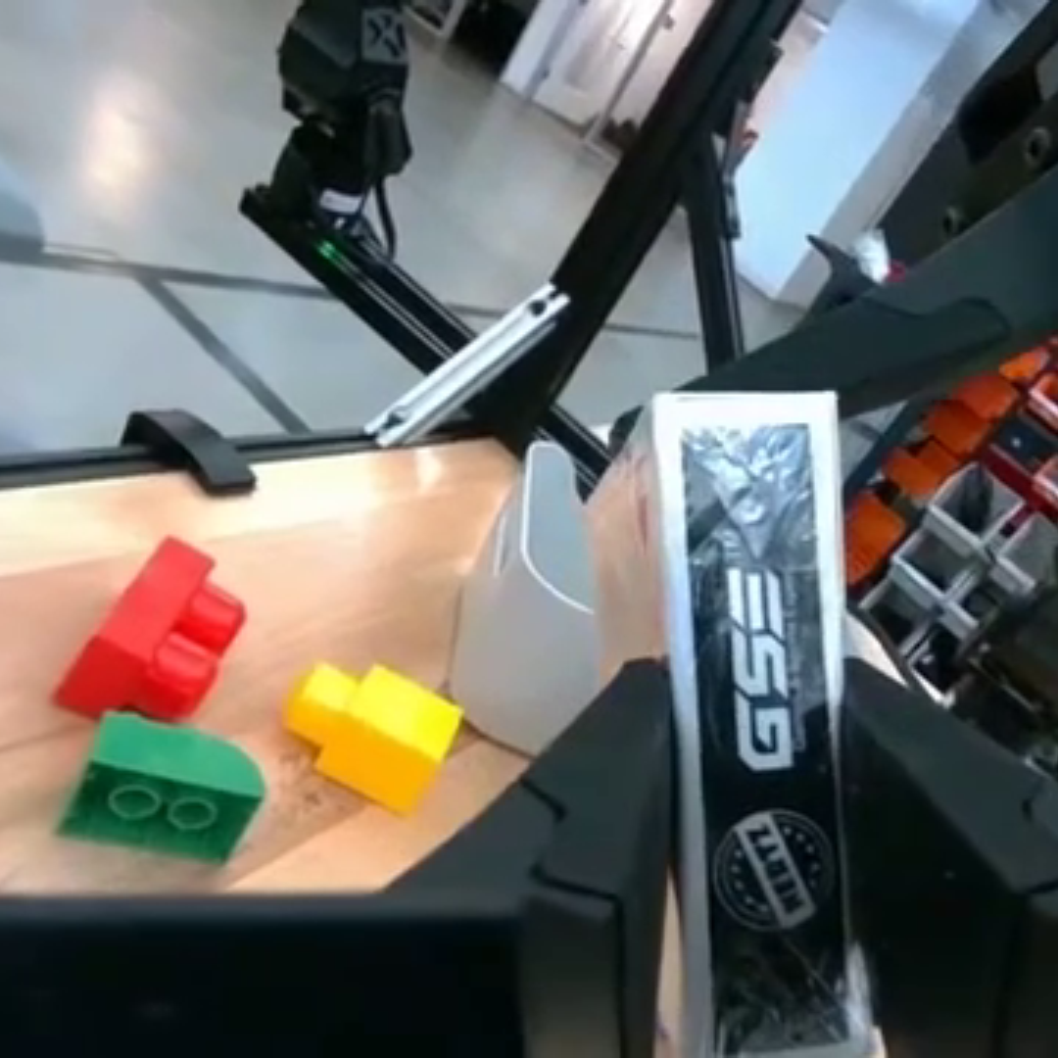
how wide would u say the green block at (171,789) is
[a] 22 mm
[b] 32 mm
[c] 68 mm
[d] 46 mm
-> [d]
